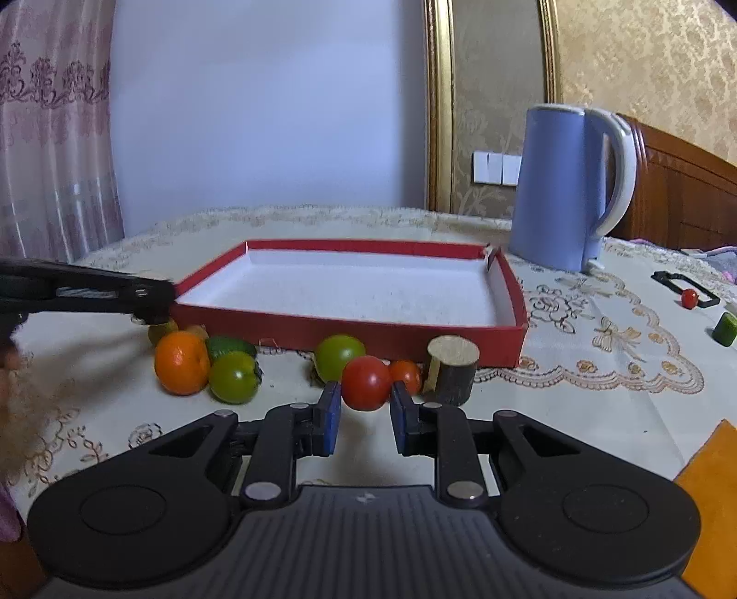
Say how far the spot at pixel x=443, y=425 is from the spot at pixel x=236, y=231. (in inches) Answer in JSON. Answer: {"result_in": 25.1}
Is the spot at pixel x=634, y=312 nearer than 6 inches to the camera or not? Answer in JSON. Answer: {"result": false}
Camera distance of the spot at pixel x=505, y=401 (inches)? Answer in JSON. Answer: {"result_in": 8.3}
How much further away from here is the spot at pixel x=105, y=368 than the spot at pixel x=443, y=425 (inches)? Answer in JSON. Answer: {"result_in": 6.1}
